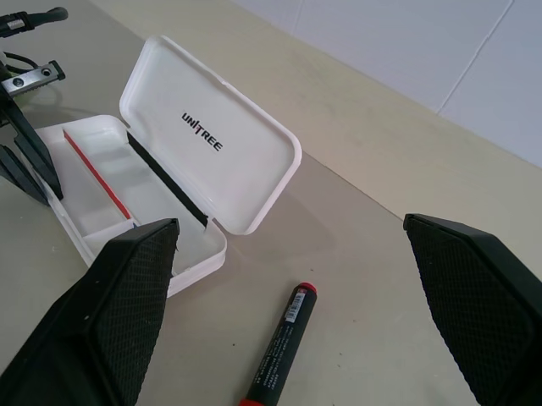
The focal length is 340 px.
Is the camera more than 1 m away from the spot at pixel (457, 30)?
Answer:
no
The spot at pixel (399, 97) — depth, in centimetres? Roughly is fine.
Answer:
Roughly 61 cm.
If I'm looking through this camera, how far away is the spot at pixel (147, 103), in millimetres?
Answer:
It's roughly 315 mm from the lens.
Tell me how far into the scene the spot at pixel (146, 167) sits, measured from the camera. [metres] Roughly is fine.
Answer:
Looks like 0.32 m.
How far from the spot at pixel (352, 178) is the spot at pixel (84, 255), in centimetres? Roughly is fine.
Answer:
About 29 cm, straight-line.
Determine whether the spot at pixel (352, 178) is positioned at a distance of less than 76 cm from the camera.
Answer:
yes
